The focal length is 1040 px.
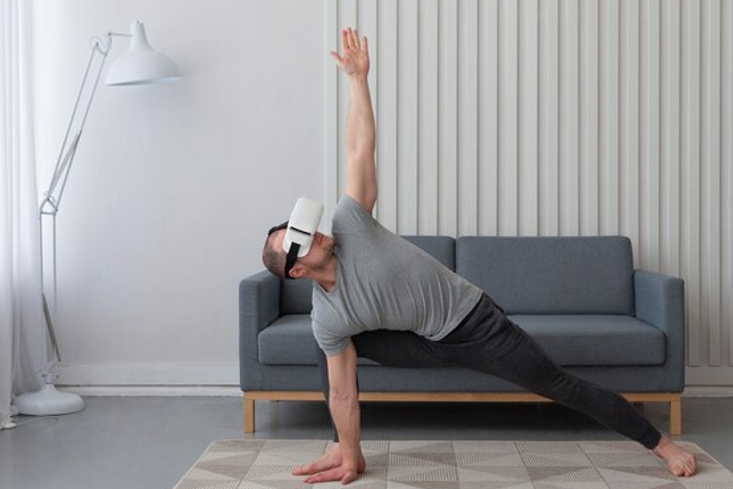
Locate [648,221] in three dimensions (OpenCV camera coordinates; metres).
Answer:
(1.32, -0.11, 4.88)

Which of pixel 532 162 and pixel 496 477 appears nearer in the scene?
pixel 496 477

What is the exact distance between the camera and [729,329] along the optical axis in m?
4.92

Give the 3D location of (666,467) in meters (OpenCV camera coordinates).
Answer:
(1.01, 0.75, 3.50)

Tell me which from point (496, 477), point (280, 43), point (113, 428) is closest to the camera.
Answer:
point (496, 477)

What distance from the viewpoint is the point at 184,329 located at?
16.4ft

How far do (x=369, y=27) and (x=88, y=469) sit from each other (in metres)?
2.43

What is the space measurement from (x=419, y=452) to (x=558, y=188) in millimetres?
1713

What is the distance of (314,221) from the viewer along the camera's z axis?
9.90 feet

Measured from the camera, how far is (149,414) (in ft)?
14.7

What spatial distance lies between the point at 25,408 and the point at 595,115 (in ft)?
9.48

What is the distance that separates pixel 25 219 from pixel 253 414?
1.47 metres

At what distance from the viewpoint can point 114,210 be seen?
16.4 feet

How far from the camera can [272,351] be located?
405cm

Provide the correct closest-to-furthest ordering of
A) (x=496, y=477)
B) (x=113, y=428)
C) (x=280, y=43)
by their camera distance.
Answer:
(x=496, y=477) → (x=113, y=428) → (x=280, y=43)

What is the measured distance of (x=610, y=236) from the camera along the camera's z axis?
4.70 meters

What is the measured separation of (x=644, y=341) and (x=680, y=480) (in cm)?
79

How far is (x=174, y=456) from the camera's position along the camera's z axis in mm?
3707

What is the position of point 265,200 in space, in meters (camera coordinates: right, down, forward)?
(-0.48, -0.21, 4.96)

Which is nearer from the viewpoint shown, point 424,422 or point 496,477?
point 496,477

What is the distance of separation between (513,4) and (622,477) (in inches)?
94.7

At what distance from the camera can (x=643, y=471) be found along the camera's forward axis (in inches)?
136
